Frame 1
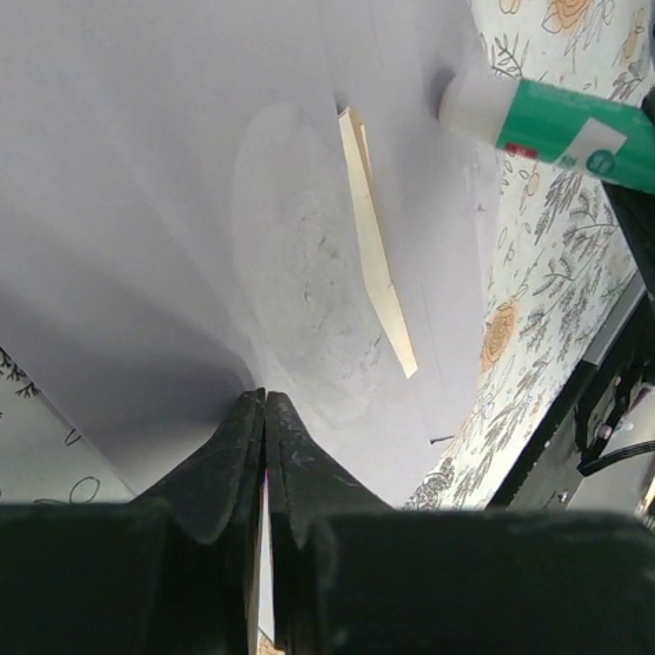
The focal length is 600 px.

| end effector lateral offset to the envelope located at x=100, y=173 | 1.1 inches left |
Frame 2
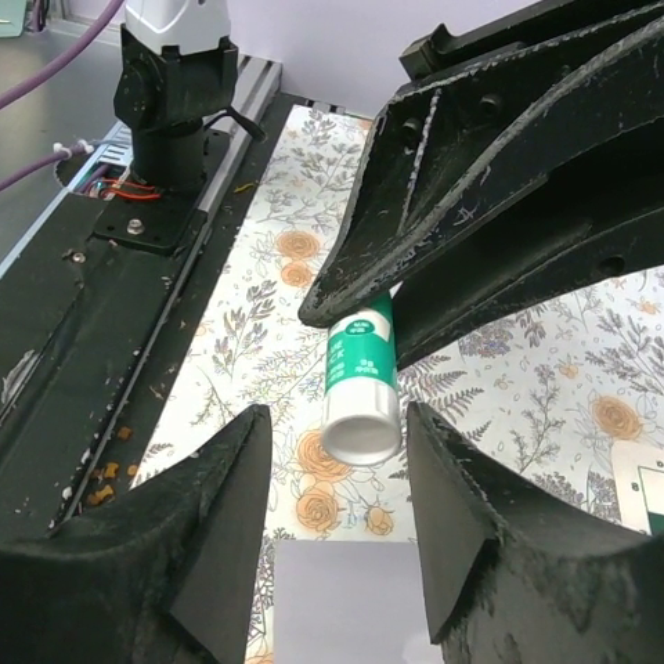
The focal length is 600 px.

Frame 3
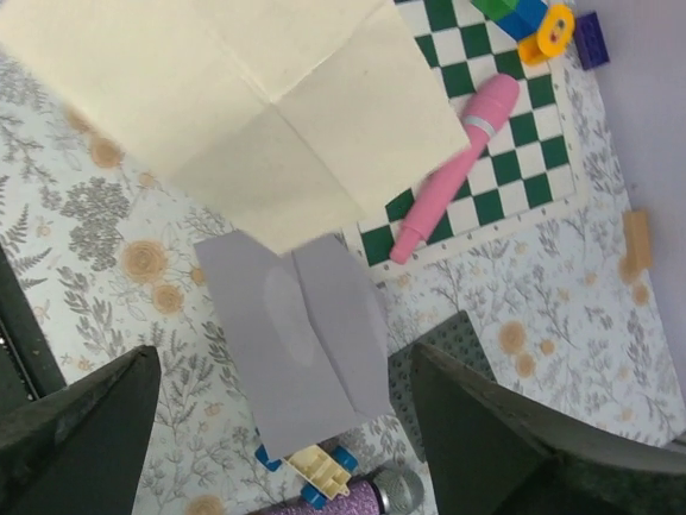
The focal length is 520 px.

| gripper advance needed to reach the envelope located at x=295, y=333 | 8.2 inches |
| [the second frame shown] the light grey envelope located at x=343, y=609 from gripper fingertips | 9.1 inches |
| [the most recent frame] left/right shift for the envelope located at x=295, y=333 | 0.4 inches right |
